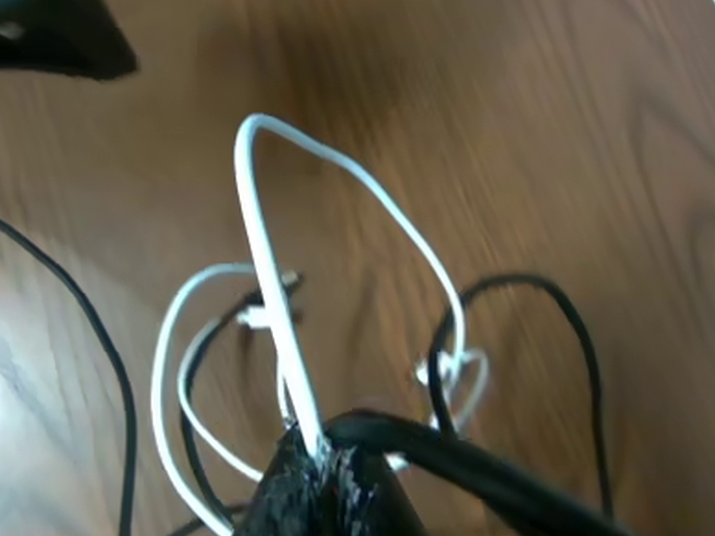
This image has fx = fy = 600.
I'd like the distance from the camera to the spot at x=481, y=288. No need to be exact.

Roughly 38 cm.

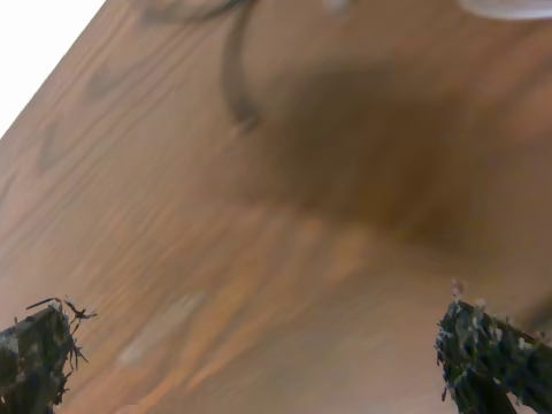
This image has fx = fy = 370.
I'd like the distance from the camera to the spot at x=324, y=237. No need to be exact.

Roughly 21 cm.

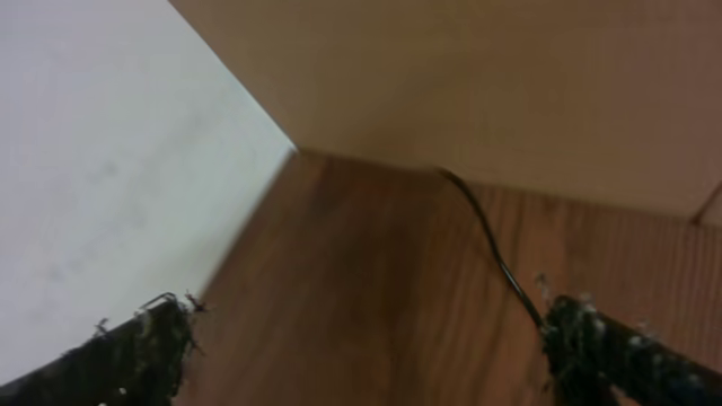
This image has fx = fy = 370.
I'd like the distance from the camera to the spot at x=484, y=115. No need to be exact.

Roughly 27 cm.

